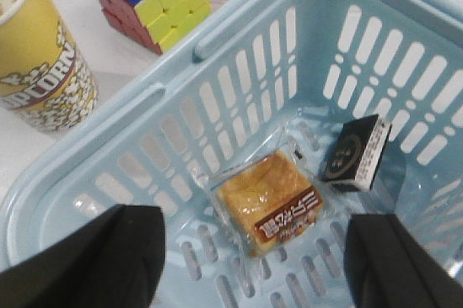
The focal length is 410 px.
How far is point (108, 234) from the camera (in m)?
0.10
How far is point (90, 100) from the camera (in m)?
0.45
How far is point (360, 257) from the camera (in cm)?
9.9
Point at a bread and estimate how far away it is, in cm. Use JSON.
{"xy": [271, 201], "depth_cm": 35.5}
